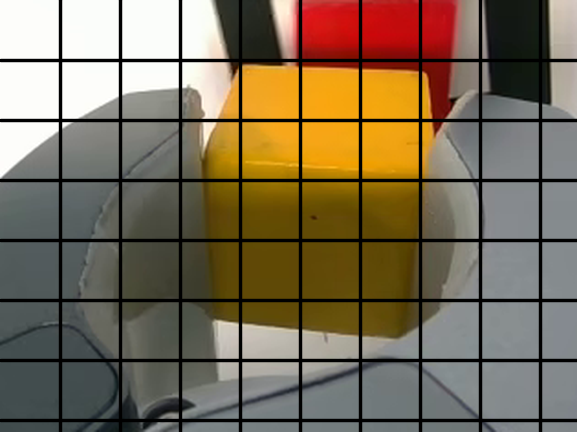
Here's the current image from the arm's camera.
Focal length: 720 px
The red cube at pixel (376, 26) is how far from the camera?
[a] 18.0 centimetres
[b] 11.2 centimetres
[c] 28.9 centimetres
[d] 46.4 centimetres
a
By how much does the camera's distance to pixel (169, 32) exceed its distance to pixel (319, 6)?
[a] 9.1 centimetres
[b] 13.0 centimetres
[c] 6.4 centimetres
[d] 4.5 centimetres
d
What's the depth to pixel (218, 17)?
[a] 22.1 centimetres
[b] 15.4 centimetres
a
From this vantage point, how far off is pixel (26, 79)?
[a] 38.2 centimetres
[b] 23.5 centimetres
b
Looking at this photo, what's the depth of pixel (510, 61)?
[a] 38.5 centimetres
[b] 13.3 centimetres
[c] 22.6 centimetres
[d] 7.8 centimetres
c
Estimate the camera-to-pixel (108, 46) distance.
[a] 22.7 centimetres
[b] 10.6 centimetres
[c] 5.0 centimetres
a
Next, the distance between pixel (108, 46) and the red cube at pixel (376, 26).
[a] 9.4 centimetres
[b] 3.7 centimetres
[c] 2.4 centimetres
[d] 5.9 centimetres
a
